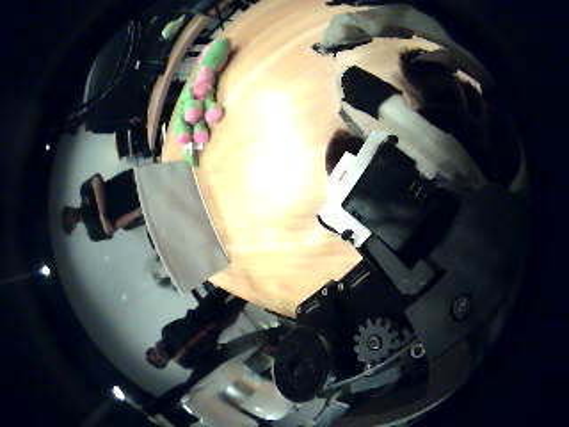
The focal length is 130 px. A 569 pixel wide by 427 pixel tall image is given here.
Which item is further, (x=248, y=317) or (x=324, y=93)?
(x=248, y=317)

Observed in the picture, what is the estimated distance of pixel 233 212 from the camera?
273mm

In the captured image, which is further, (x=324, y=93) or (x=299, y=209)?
(x=299, y=209)

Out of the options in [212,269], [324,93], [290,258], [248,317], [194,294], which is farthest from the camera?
[248,317]

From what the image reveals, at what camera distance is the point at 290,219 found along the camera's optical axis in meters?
0.20

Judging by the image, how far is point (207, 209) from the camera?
34.2 cm

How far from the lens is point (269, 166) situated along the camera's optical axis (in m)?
0.19

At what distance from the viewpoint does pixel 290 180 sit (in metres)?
0.17

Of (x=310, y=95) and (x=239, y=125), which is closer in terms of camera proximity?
(x=310, y=95)

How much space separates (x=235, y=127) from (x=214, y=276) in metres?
0.61

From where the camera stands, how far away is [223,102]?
19.7cm

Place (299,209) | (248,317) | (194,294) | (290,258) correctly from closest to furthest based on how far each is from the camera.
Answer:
(299,209), (290,258), (194,294), (248,317)

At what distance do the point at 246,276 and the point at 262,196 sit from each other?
0.825ft

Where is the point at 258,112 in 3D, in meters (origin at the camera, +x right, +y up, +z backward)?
(-0.032, 0.141, -0.166)

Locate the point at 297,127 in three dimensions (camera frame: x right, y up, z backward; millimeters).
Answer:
(20, 100, -145)

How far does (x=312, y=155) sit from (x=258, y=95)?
12.5 cm

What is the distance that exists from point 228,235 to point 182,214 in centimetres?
13.0

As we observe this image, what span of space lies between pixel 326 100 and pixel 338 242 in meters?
0.17

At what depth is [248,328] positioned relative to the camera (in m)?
2.64

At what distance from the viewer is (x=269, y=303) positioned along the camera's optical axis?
1.064 ft

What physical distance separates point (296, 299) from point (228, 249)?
0.706ft

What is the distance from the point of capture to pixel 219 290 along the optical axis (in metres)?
1.19

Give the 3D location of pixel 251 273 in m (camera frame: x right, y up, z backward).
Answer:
(-0.074, -0.159, -0.316)
